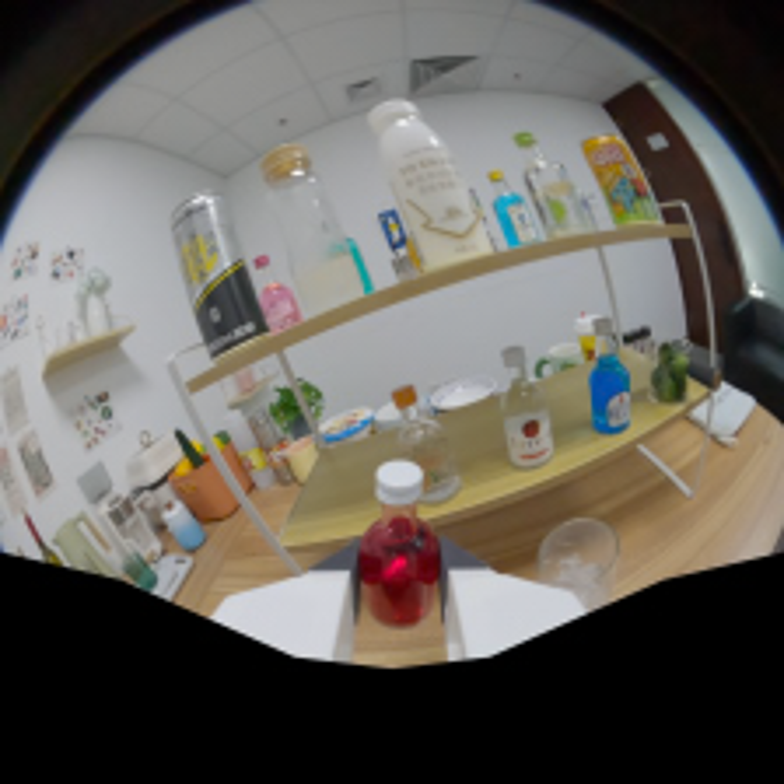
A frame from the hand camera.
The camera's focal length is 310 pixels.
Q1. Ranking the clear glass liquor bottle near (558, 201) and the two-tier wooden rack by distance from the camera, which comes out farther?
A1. The two-tier wooden rack, it's more distant.

